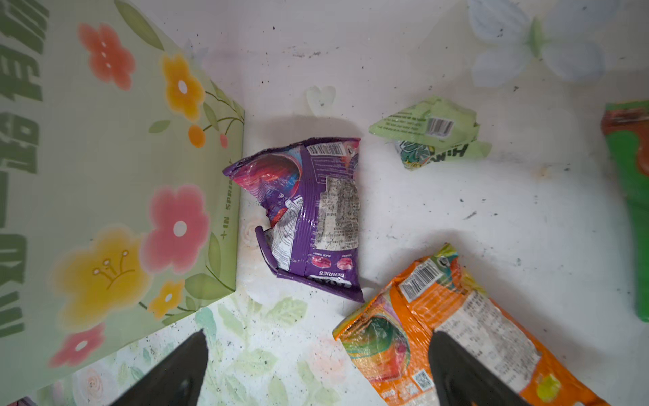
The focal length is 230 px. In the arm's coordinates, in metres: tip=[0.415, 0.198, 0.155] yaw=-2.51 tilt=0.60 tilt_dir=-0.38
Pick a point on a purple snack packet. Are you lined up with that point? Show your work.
Purple snack packet: pixel (298, 178)
Where the gripper would land, going straight down: (363, 273)
Error right in the picture ≈ -0.042 m
Error up in the picture ≈ 0.080 m
Picture right, in the arm's axes = (cos(yaw), sin(yaw)) = (cos(-2.51), sin(-2.51)) = (-0.807, -0.590)
Picture up, in the arm's axes = (-sin(yaw), cos(yaw)) = (0.590, -0.807)
Move = error right × picture right + error up × picture up = -0.042 × (-0.807, -0.590) + 0.080 × (0.590, -0.807) = (0.081, -0.040) m
Target = tip + move = (0.415, 0.198) + (0.081, -0.040) = (0.496, 0.158) m
Length of the move = √(0.081² + (-0.040)²) = 0.090 m
Lined up (within 0.02 m)? 0.090 ≥ 0.02, so no
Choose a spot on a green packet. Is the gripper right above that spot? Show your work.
Green packet: pixel (433, 129)
Where the gripper would land, going straight down: (363, 273)
Error right in the picture ≈ 0.056 m
Error up in the picture ≈ 0.107 m
Picture right, in the arm's axes = (cos(yaw), sin(yaw)) = (cos(-2.51), sin(-2.51)) = (-0.807, -0.590)
Picture up, in the arm's axes = (-sin(yaw), cos(yaw)) = (0.590, -0.807)
Move = error right × picture right + error up × picture up = 0.056 × (-0.807, -0.590) + 0.107 × (0.590, -0.807) = (0.018, -0.119) m
Target = tip + move = (0.415, 0.198) + (0.018, -0.119) = (0.433, 0.079) m
Length of the move = √(0.018² + (-0.119)²) = 0.120 m
Lined up (within 0.02 m)? 0.120 ≥ 0.02, so no
